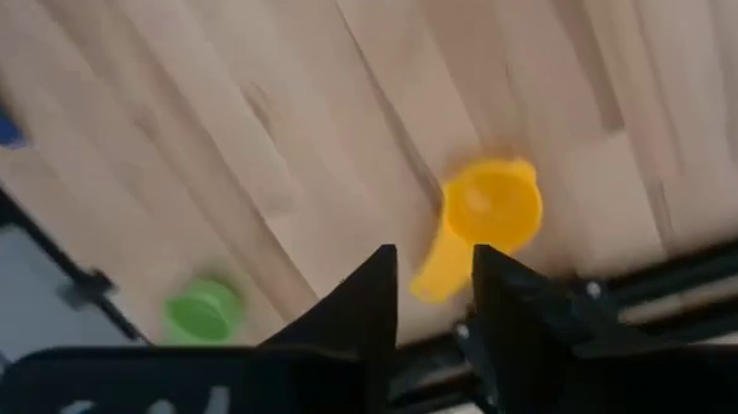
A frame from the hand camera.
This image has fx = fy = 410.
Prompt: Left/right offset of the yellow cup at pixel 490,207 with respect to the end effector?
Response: 5 cm to the right.

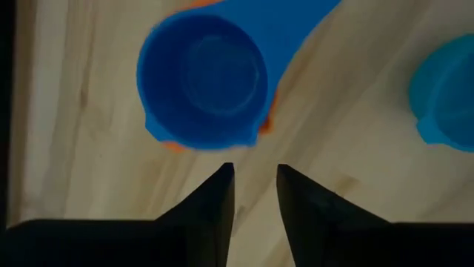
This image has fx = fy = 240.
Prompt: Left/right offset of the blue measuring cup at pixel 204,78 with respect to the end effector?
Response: 3 cm to the left.

